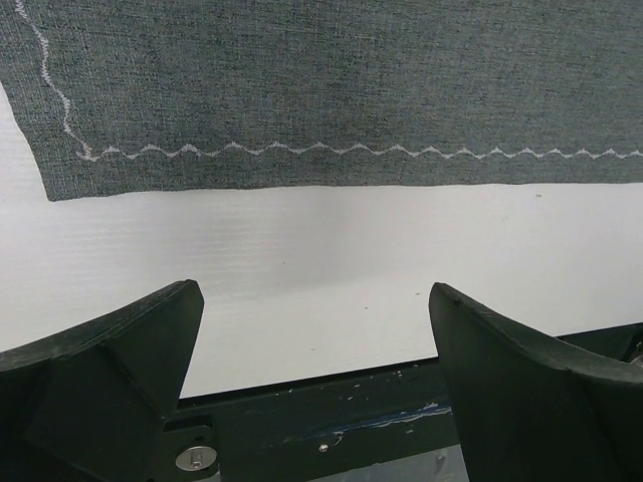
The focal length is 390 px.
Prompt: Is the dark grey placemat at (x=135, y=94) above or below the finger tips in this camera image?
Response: The dark grey placemat at (x=135, y=94) appears above the finger tips in the camera image.

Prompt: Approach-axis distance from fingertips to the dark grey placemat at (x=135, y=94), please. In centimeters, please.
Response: Around 7.3 centimeters to go.

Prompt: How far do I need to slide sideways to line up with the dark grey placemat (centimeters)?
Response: For the dark grey placemat: 7.9 centimeters to the left.

